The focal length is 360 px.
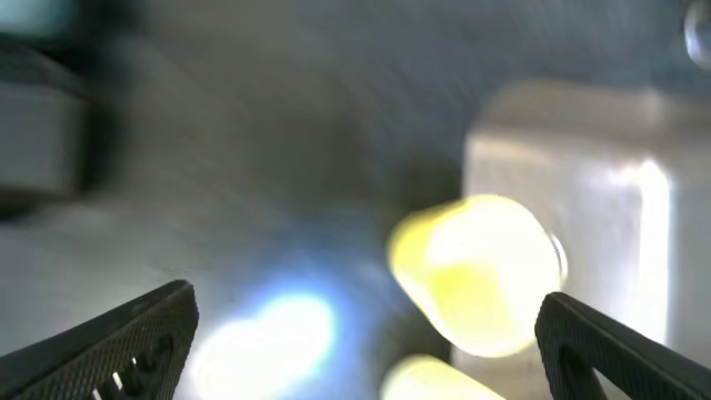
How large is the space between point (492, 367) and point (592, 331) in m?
0.237

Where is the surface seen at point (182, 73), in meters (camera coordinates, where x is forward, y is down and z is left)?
(0.222, -0.079, 0.102)

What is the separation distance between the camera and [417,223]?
0.252 metres

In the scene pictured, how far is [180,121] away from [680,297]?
0.446 meters

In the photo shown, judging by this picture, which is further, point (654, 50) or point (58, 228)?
point (654, 50)

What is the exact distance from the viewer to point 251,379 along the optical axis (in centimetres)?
22.8

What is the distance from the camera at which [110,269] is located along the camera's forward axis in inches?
8.29

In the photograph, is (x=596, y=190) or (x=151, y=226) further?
(x=596, y=190)

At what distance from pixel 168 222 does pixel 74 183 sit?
55 mm

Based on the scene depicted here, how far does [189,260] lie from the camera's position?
0.727ft

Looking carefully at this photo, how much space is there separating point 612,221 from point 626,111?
98mm

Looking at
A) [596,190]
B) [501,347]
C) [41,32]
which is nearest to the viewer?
[501,347]

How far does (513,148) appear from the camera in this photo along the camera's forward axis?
286 mm

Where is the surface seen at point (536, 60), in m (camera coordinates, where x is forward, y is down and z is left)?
(0.287, -0.113, -0.151)

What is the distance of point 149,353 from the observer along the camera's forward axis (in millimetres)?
87

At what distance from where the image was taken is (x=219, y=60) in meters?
0.227

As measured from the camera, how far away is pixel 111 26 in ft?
0.698
